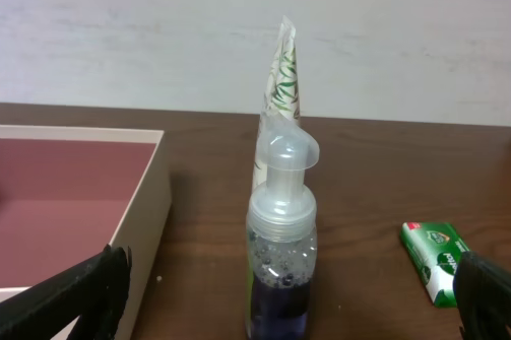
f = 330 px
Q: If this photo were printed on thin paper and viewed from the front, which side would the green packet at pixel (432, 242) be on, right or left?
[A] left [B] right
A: B
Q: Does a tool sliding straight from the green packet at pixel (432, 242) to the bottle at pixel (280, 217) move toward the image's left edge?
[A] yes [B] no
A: A
